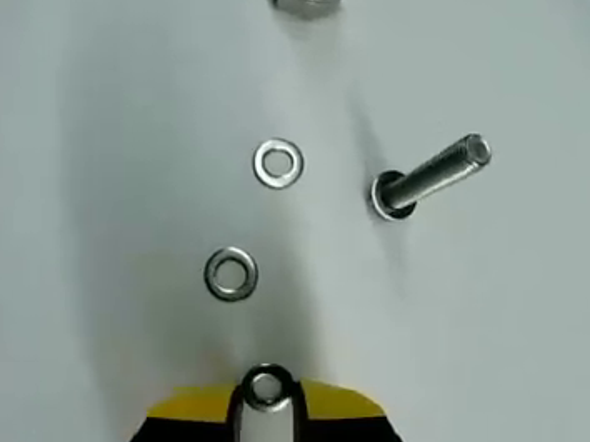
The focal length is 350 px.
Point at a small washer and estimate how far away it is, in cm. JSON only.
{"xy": [277, 145], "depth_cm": 13.0}
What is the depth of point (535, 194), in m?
0.132
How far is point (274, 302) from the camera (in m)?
0.123
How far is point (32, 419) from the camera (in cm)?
11.2
